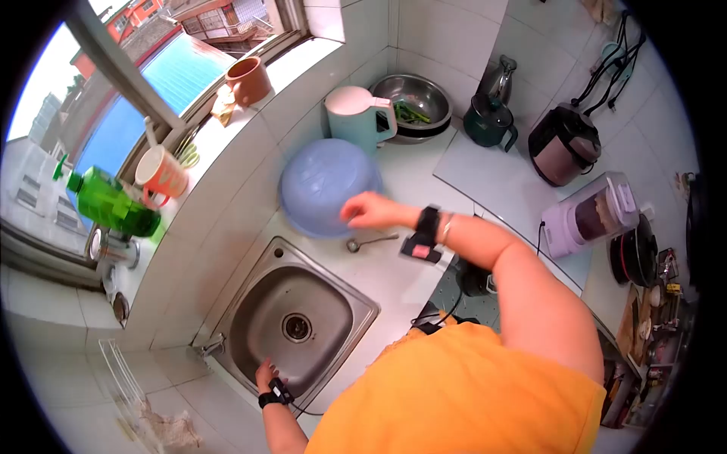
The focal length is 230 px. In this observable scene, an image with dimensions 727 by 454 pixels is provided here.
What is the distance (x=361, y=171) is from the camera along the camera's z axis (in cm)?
55.3

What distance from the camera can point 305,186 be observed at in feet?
1.745

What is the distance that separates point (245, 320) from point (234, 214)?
0.453 meters

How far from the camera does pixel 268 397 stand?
425 millimetres

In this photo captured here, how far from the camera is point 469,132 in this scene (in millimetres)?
712

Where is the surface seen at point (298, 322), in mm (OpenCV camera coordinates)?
(-191, 326, 791)

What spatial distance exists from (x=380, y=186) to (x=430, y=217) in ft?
0.888

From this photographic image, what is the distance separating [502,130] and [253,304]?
115.7 centimetres

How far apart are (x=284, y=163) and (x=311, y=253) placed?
0.918ft

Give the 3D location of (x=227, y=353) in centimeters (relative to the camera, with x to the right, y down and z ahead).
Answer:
(-41.0, 40.3, 62.3)

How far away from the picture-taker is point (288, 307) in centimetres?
80.2

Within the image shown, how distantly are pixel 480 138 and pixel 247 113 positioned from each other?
763mm

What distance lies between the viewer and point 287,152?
608 millimetres

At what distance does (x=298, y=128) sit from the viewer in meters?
0.597

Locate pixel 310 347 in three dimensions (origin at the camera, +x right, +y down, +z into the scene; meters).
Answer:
(-0.141, 0.407, 0.751)

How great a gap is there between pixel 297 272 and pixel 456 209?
1.955ft

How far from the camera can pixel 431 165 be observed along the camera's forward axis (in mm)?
729

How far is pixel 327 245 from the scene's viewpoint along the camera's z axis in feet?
2.276
